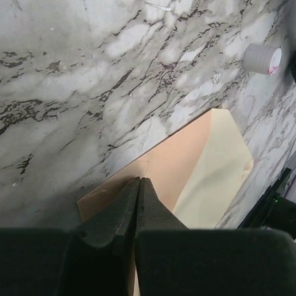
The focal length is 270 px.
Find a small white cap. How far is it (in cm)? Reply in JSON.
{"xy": [264, 58], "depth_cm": 18.9}
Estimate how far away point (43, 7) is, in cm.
8.1
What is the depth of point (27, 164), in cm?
9.8
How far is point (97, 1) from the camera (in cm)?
9.4
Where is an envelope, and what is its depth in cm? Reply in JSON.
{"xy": [170, 163], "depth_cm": 17.4}
